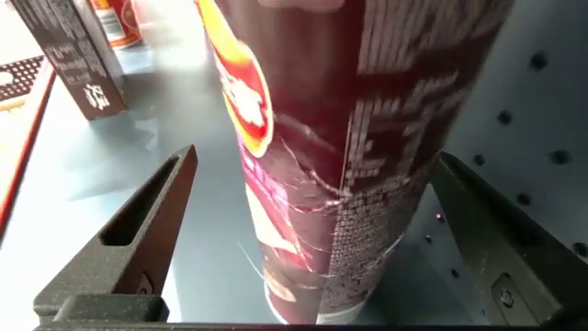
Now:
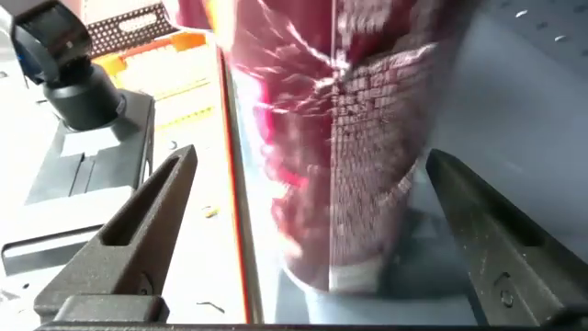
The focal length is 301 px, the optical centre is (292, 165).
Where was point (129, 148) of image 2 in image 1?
out of view
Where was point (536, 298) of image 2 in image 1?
on the gripper
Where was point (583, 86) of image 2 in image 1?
hidden
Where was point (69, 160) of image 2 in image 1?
out of view
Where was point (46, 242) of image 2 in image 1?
out of view
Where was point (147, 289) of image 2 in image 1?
on the gripper
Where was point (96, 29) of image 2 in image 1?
out of view
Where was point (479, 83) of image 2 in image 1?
hidden
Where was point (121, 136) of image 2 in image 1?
out of view
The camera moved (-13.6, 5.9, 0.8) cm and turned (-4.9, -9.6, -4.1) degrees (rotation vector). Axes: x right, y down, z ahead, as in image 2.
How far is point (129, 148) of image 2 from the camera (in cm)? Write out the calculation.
Match in image 1: out of view, so can't triangulate
Depth ~ 42.6 cm
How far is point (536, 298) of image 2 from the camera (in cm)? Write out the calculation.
Match in image 1: it moves with the camera, so can't triangulate
Depth ~ 6.8 cm
